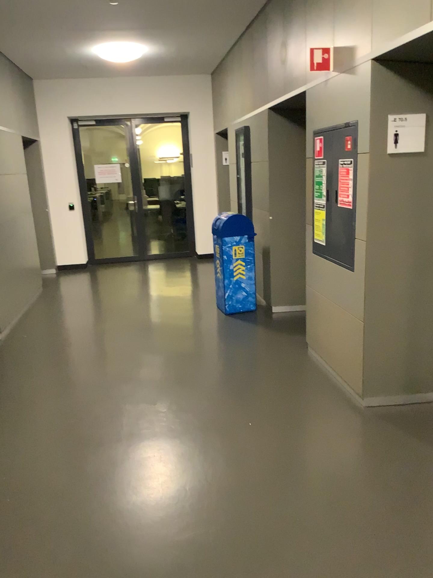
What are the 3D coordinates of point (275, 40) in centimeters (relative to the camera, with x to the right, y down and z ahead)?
(54, -217, 430)

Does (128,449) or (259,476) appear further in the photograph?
(128,449)

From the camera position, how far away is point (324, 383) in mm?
3459

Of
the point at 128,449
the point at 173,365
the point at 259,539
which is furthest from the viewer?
the point at 173,365

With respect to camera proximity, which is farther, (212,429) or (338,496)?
(212,429)

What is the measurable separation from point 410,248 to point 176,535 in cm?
201

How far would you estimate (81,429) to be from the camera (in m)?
2.99

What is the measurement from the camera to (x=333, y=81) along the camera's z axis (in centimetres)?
311

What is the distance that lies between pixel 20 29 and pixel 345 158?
3.51 m

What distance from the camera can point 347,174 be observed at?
3113mm

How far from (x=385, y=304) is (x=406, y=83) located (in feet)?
4.16

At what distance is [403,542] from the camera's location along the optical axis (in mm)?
1990

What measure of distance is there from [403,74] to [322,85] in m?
0.77

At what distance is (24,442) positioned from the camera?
2875mm

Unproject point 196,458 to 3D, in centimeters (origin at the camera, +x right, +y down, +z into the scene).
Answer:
(-11, 97, 263)

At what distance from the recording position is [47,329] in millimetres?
4867

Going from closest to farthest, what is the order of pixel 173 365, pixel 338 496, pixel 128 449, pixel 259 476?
pixel 338 496 → pixel 259 476 → pixel 128 449 → pixel 173 365

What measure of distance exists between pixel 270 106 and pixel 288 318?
6.85 ft

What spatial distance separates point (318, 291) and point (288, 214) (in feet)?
4.76

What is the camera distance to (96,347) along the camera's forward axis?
4355 millimetres

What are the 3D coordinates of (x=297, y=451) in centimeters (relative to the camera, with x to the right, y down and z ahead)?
(45, 93, 265)

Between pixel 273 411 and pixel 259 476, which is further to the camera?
pixel 273 411

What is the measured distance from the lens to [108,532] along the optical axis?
2.12 m
